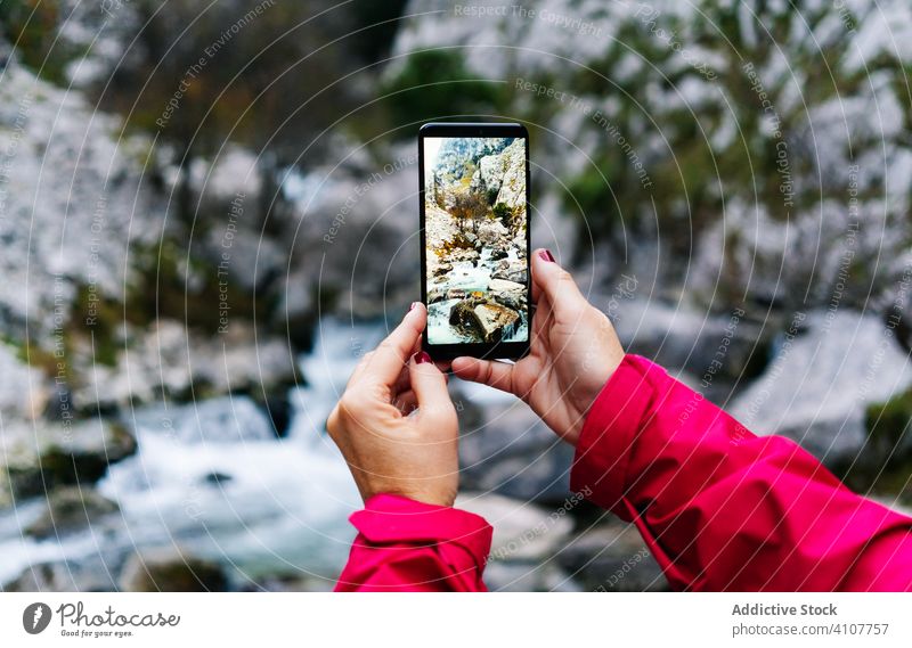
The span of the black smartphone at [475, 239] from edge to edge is 78 millimeters.
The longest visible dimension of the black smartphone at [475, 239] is 169 millimeters.
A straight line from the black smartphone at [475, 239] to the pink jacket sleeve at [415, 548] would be 242 millimeters long.
